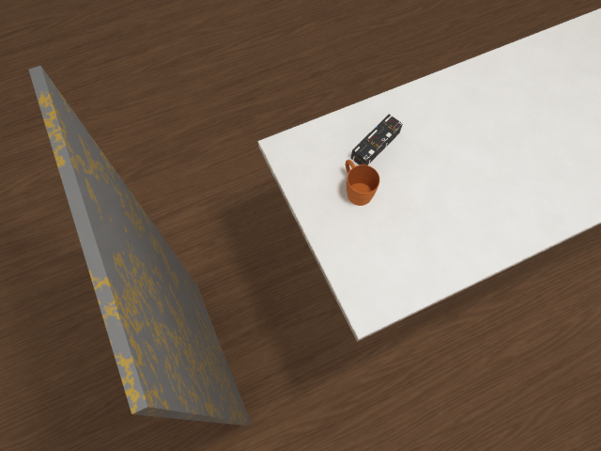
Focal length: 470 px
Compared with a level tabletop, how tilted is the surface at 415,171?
0 degrees
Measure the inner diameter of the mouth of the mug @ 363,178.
7.3 centimeters
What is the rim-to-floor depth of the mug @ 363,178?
7.5 centimeters
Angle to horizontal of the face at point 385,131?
1 degree
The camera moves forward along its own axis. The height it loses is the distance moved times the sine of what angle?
66 degrees
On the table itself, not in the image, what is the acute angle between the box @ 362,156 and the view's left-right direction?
47 degrees
